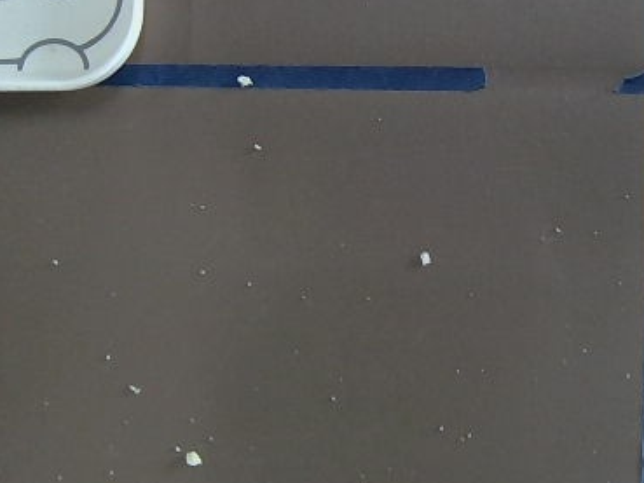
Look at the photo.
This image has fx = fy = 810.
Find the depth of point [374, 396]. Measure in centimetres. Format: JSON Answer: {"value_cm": 33.5}
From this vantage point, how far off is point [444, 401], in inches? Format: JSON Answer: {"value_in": 12.9}
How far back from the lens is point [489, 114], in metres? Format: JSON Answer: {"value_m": 0.321}
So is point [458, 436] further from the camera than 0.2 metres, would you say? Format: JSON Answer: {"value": true}
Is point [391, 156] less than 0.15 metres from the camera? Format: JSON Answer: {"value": false}
